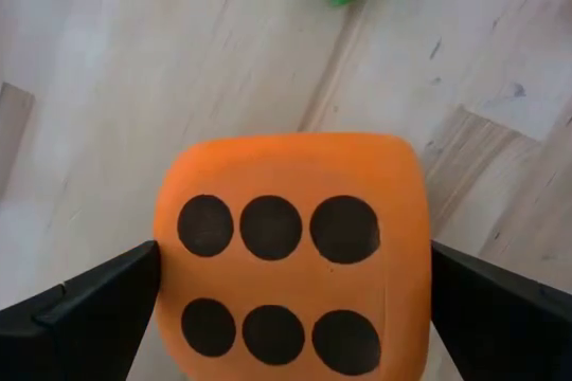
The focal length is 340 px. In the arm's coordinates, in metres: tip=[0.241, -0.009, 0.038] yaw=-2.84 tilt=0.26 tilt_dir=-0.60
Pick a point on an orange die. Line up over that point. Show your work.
Orange die: pixel (289, 253)
Going straight down, the gripper lands at: (290, 254)
Gap right in the picture ≈ 0.002 m
Gap up in the picture ≈ 0.006 m
Picture right, in the arm's axes = (cos(yaw), sin(yaw)) = (cos(-2.84), sin(-2.84)) = (-0.955, -0.297)
Picture up, in the arm's axes = (-sin(yaw), cos(yaw)) = (0.297, -0.955)
Move = gap right × picture right + gap up × picture up = 0.002 × (-0.955, -0.297) + 0.006 × (0.297, -0.955) = (0.000, -0.006) m
Goal = tip + move = (0.241, -0.009) + (0.000, -0.006) = (0.241, -0.015) m
Length of the move = √(0.000² + (-0.006)²) = 0.006 m
Lined up before moving (within 0.02 m)? 0.006 < 0.02, so yes
